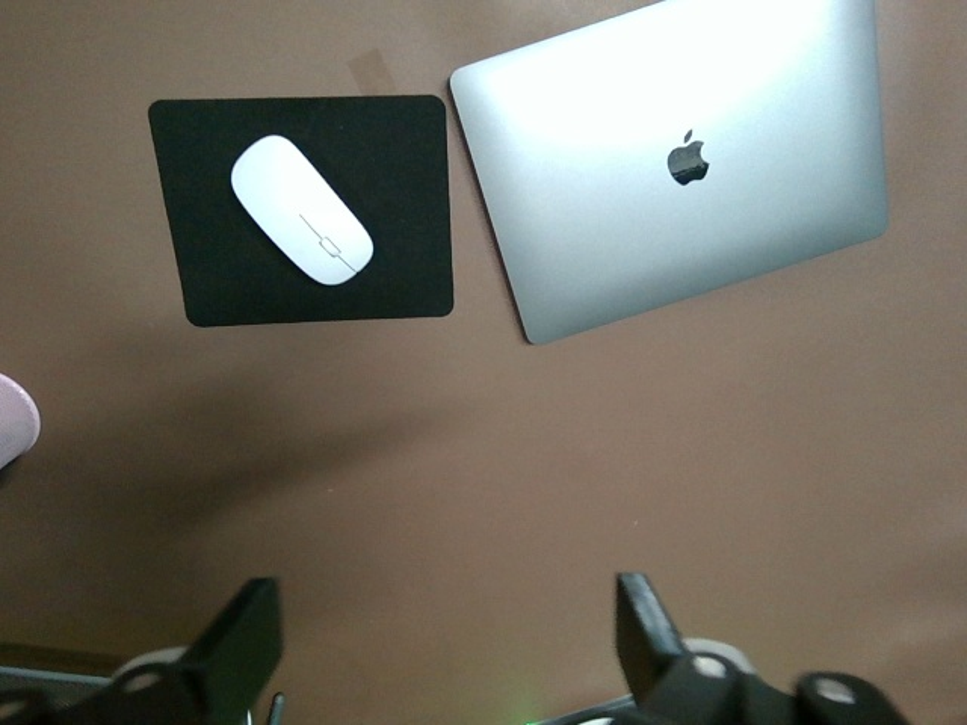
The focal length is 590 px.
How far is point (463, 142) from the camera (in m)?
0.423
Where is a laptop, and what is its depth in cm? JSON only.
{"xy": [673, 150], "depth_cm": 43.0}
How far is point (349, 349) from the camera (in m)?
0.468
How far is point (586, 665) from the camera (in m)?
0.601
